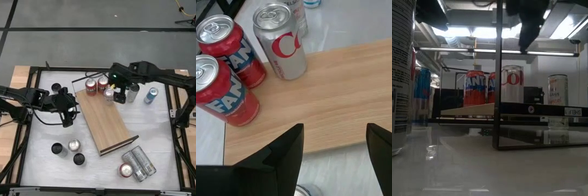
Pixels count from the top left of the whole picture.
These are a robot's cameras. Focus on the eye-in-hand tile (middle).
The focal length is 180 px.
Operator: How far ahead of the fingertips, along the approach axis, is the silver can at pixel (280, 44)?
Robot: approx. 16.6 cm
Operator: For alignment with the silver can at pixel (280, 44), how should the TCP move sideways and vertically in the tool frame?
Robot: left 6.4 cm; up 4.4 cm
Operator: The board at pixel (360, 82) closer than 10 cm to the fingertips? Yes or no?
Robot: no
